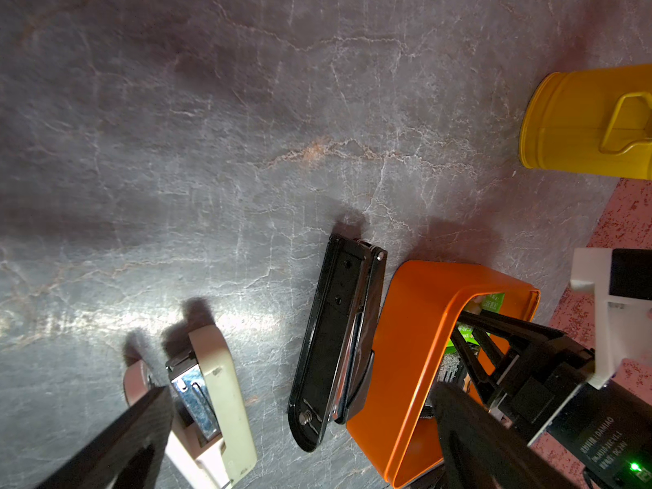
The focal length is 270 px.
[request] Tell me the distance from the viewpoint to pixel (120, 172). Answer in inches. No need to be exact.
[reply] 4
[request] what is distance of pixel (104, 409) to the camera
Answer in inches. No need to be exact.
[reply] 5
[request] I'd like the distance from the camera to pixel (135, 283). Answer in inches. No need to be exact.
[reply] 5
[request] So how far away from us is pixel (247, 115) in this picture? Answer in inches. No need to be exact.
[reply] 5
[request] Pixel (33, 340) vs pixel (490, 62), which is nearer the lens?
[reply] pixel (33, 340)
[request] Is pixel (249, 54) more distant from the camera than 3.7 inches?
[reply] Yes.
